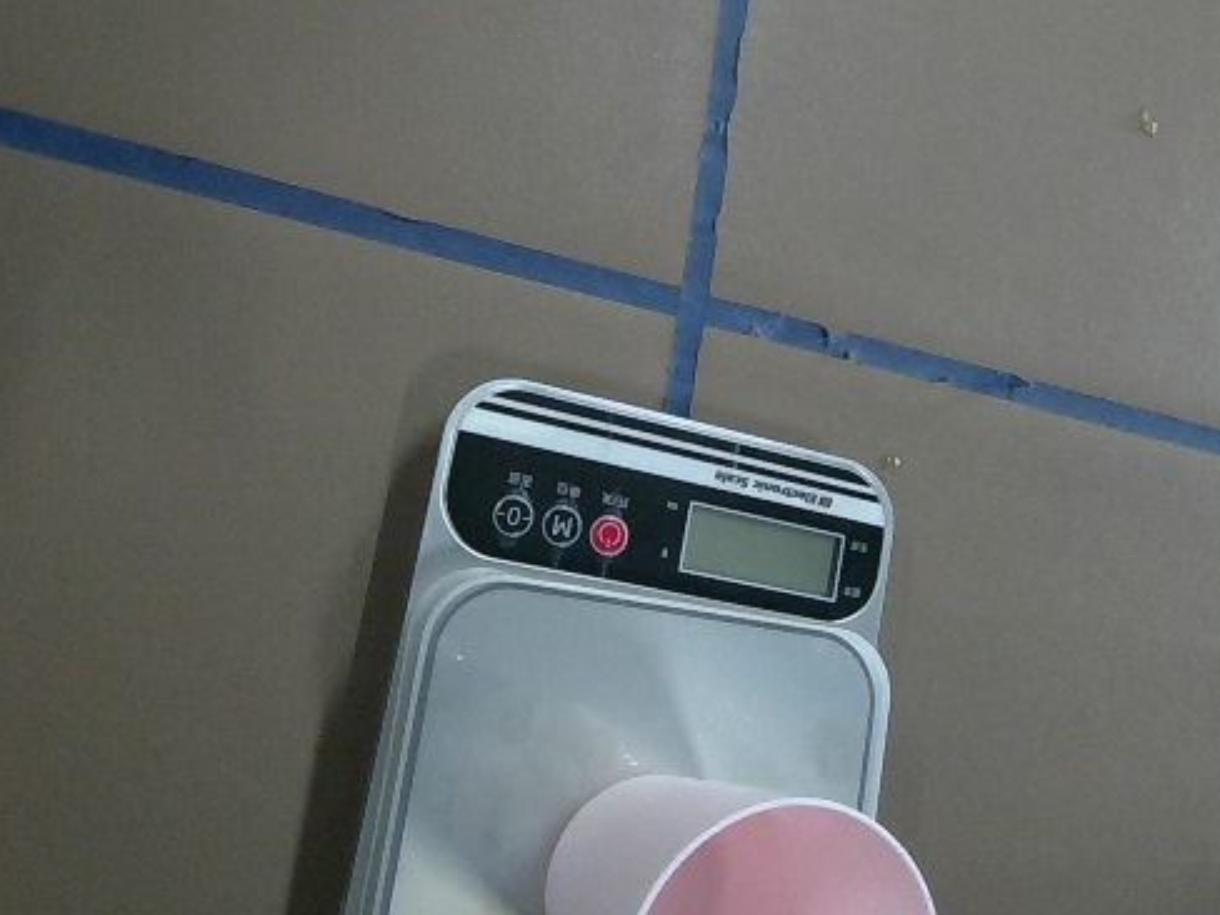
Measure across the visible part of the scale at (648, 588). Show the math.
Actual size ≈ 14.5 cm
Edge pixels: (391, 701), (875, 804)
Apparent size = sqrt((875 - 391)^2 + (804 - 701)^2) = 495 px
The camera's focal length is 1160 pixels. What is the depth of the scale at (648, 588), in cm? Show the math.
Distance from the camera = focal length * actual size / apparent size = 1160 * 14.5 / 495 = 34.0 cm
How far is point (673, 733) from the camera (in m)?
0.327
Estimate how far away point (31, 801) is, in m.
0.292
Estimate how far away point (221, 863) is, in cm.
30.8
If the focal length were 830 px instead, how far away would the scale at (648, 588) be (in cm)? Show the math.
Distance from the camera = focal length * actual size / apparent size = 830 * 14.5 / 495 = 24.3 cm
